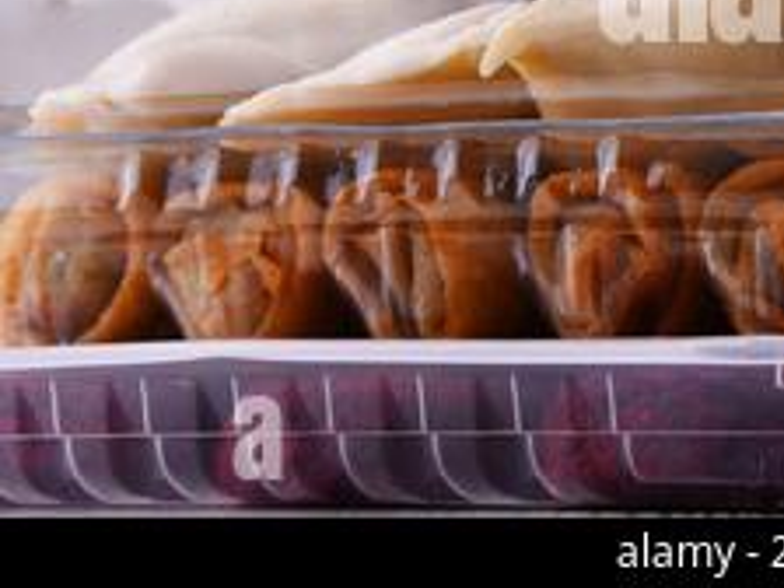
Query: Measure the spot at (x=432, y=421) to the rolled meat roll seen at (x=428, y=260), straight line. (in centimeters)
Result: Estimated: 2.2 cm.
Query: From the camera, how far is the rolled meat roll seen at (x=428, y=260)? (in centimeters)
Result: Its depth is about 71.3 cm.
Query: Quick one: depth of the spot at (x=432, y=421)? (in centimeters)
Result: I'd say 71.0 cm.
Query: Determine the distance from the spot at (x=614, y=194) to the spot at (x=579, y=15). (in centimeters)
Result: They're about 2.4 cm apart.
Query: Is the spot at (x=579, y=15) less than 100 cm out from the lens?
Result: yes
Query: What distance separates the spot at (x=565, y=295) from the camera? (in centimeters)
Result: That's 70.6 cm.
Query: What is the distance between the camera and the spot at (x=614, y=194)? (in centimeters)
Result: It's roughly 70.2 cm from the lens.
